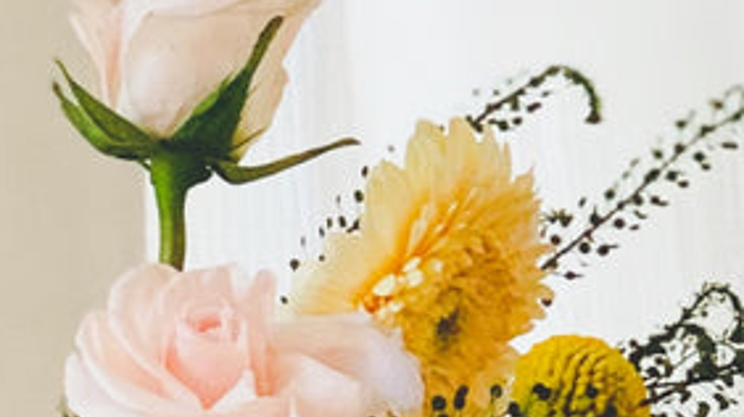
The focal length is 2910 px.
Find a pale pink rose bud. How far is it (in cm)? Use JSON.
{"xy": [188, 30], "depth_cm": 67.2}
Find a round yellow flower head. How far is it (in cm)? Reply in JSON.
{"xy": [441, 262], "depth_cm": 66.8}
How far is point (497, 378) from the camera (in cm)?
69.0
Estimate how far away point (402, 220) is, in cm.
67.5
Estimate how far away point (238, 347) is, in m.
0.630
